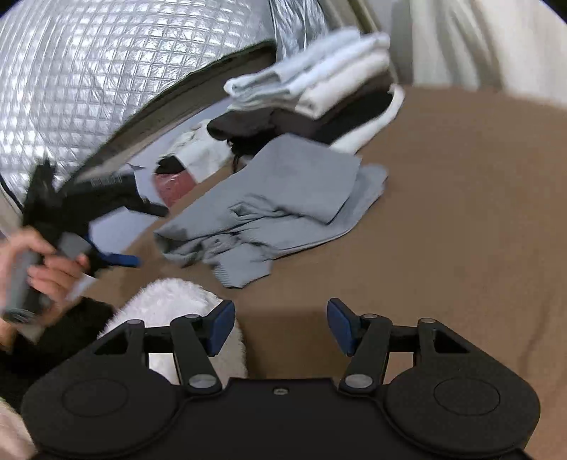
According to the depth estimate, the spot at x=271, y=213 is 13.9 in from the camera.
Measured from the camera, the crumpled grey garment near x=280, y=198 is 13.6 in away.
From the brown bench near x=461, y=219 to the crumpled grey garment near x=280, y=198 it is 9.1 in.
